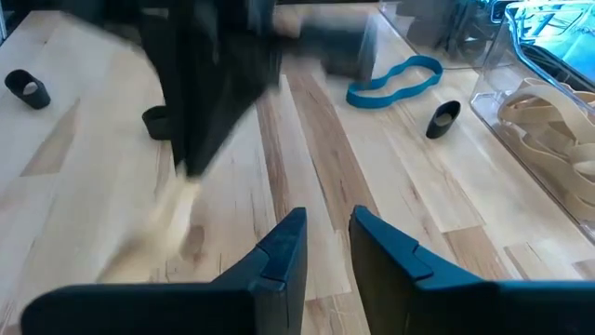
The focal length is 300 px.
Of the spot at pixel <366, 140> and the spot at pixel <404, 275>, the one sitting further away is the spot at pixel <366, 140>.
The spot at pixel <52, 221> has a depth from the camera of 23.4 centimetres.
Of the spot at pixel <222, 125> and the spot at pixel <458, 126>, the camera is farther from the spot at pixel <458, 126>.
The range from the camera to the spot at pixel <11, 272> is 20.7 centimetres.
The image puts the spot at pixel <323, 283> at a depth of 21.5 centimetres.
